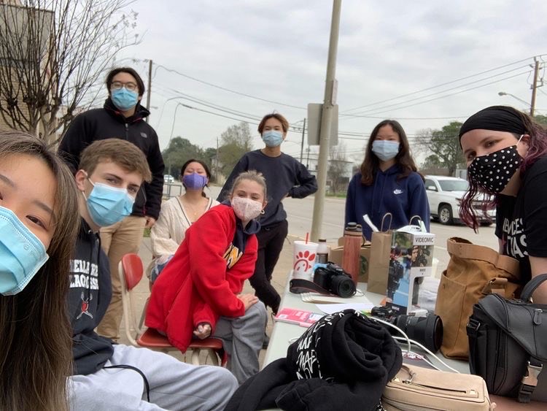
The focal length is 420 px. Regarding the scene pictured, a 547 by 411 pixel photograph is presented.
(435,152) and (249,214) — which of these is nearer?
(249,214)

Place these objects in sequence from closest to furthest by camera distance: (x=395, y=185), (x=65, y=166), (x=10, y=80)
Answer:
(x=65, y=166) → (x=395, y=185) → (x=10, y=80)

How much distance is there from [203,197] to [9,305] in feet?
9.14

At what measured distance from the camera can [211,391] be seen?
1.75 m

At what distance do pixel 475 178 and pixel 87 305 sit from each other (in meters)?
1.64

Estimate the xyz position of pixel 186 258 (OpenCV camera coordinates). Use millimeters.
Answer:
(-485, 292, 2334)

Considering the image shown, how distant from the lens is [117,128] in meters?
3.28

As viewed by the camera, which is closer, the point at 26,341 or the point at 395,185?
the point at 26,341

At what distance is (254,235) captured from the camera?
8.75 ft

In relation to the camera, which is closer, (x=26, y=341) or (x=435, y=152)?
(x=26, y=341)

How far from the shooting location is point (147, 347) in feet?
7.39

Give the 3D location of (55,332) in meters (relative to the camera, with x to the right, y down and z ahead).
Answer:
(-0.56, 0.33, 1.09)

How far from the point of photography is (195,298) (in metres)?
2.26

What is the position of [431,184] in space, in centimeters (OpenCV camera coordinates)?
(609, -82, 1617)

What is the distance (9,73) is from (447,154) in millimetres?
43540

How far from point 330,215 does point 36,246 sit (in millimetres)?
17296

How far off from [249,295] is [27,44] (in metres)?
5.06

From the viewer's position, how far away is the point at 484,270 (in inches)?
57.3

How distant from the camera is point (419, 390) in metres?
1.01

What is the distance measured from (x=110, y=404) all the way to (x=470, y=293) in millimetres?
1270

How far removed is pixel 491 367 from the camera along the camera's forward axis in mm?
1187

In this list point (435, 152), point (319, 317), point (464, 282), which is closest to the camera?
point (464, 282)

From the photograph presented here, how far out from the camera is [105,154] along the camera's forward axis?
2004 mm
